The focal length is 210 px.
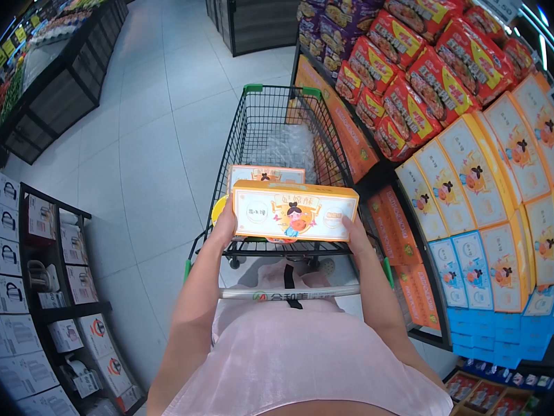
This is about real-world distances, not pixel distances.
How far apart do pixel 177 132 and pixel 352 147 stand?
151.7 cm

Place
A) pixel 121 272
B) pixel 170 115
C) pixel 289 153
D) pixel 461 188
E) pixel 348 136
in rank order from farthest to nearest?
pixel 170 115, pixel 121 272, pixel 289 153, pixel 348 136, pixel 461 188

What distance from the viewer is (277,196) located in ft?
1.47

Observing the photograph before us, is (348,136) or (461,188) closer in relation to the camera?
(461,188)

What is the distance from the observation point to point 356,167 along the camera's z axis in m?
0.91

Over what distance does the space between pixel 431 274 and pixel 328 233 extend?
0.50 metres

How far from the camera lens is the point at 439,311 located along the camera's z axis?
564mm

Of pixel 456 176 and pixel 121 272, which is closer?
pixel 456 176

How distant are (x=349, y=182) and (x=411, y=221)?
407 mm

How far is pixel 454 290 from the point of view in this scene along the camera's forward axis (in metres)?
0.49

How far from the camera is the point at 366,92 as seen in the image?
23.42 inches

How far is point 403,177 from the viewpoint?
623 millimetres

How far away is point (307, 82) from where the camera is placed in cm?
101.0

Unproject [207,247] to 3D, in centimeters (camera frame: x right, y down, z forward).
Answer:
(-14.4, 8.2, 42.4)

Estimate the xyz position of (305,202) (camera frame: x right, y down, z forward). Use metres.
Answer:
(0.061, -0.012, 0.452)

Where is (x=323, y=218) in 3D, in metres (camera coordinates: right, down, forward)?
(0.103, 0.024, 0.464)

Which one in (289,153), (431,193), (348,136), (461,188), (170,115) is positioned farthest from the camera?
(170,115)

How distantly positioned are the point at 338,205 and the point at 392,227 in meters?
0.52

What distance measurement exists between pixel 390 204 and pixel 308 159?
1.565 feet

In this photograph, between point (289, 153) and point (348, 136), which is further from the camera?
point (289, 153)

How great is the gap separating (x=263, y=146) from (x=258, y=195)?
70.9 centimetres

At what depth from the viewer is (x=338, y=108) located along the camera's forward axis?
2.817 feet

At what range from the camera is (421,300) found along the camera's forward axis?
72.2cm
